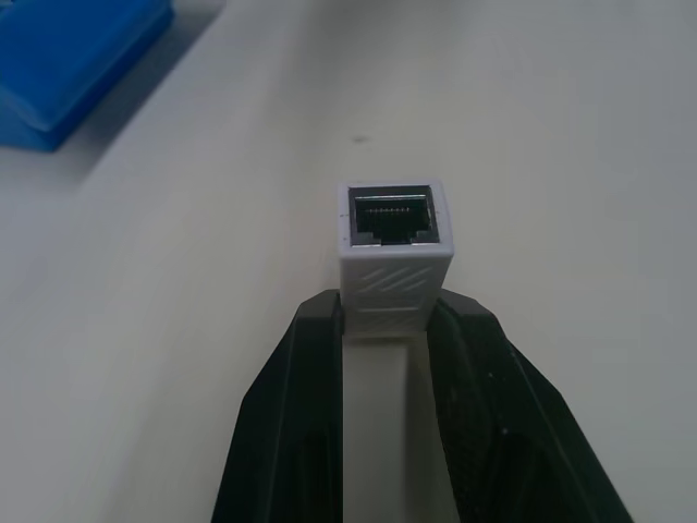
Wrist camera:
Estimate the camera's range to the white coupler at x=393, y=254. 78 mm
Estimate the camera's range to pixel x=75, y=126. 166 mm
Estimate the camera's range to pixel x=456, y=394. 72 mm
